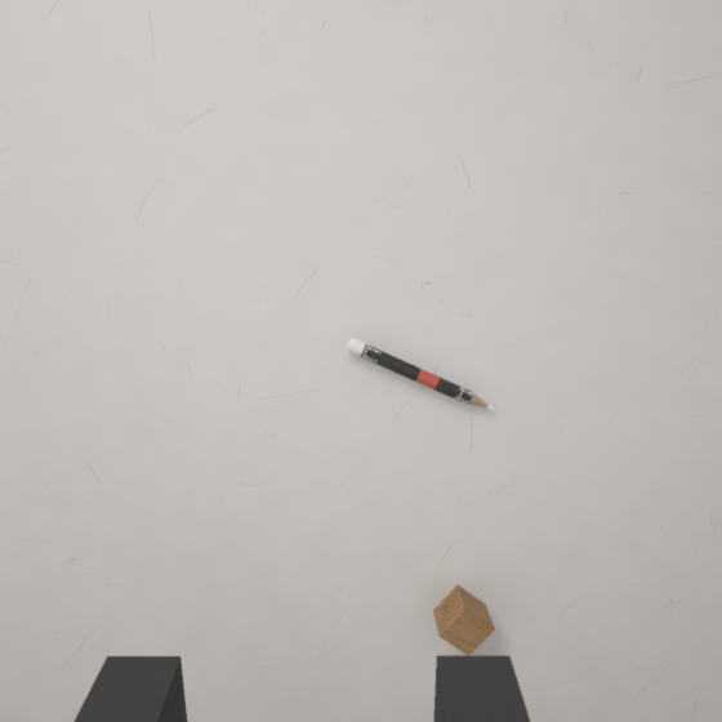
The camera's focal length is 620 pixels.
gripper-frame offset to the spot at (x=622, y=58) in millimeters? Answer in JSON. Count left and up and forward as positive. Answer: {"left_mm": -139, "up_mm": 145, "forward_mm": 238}
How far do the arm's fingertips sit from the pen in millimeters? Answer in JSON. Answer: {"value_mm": 227}
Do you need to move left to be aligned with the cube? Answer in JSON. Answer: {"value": false}
